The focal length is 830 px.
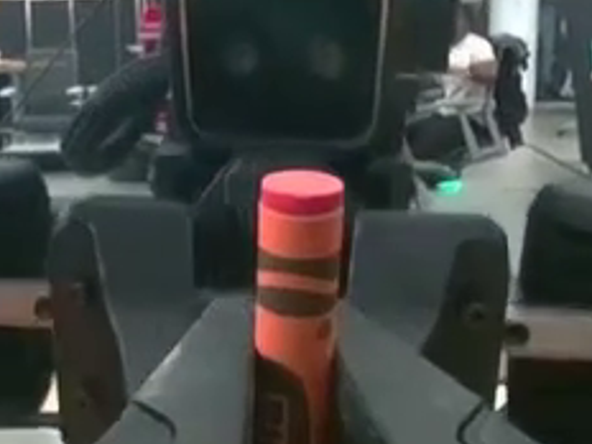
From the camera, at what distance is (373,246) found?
6.18 inches

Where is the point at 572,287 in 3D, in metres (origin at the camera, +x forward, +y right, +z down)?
(0.178, 0.056, 0.013)

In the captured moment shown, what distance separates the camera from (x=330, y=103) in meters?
0.180

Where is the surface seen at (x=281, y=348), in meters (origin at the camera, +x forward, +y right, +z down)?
(0.090, -0.002, 0.014)

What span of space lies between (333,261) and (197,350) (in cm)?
1.7

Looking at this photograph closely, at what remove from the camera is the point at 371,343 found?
0.093 metres

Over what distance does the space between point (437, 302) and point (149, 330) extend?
0.171 ft

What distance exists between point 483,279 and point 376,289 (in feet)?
0.069

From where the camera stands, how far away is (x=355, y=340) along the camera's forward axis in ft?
0.308

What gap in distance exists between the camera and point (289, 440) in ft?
0.299

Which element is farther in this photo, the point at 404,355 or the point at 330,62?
the point at 330,62

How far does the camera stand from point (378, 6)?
168mm

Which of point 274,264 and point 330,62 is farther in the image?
point 330,62

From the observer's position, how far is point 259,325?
91 mm

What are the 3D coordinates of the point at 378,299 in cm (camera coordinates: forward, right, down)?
(15.2, 1.4, 1.4)

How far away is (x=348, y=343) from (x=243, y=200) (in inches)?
3.65

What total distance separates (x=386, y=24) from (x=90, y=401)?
0.096 metres

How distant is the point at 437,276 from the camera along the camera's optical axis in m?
0.155

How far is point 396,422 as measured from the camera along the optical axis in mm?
76

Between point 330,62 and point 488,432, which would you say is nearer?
point 488,432

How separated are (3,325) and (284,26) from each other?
0.297 ft
